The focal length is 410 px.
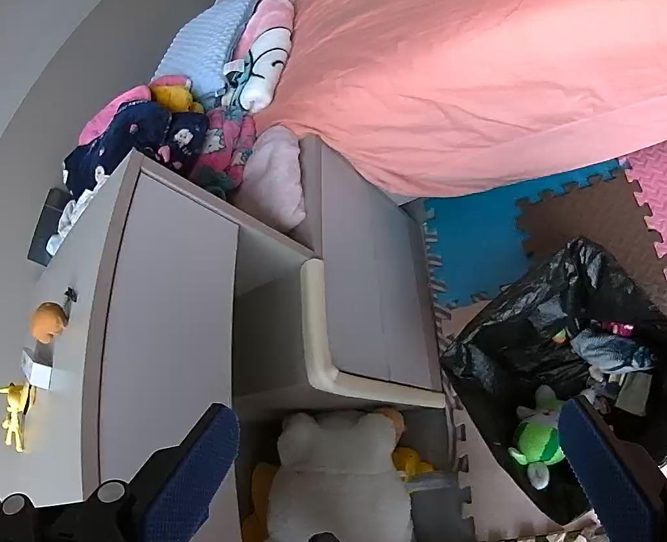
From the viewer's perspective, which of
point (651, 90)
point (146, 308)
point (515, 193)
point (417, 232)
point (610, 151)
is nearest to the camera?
point (146, 308)

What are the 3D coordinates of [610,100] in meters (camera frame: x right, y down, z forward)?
(0.497, -0.332, 0.570)

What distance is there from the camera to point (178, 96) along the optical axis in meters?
0.68

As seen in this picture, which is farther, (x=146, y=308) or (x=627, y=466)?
(x=146, y=308)

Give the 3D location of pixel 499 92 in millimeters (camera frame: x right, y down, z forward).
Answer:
(277, -316, 611)

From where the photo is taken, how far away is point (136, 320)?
347 mm

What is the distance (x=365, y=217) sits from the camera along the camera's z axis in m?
0.80

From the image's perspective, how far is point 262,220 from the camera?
25.55 inches

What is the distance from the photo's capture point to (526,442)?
20.59 inches

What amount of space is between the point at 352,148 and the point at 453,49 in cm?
27.1

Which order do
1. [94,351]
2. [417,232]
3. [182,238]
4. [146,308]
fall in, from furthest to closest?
[417,232], [182,238], [146,308], [94,351]

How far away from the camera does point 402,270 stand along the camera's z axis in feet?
2.84

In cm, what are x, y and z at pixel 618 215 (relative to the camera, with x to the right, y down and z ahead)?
(59.3, -12.7, 69.4)

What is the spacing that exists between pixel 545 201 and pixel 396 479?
690 millimetres

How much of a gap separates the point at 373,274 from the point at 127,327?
1.626ft

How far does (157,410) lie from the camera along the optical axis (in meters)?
0.33

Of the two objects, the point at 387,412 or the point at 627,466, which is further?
the point at 387,412

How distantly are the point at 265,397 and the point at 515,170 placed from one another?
652 mm

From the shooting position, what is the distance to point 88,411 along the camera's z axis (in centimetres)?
27.5

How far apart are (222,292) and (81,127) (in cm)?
72.3

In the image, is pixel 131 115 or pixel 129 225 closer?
pixel 129 225

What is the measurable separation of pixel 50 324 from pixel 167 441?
0.571ft

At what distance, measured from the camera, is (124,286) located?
34.5cm
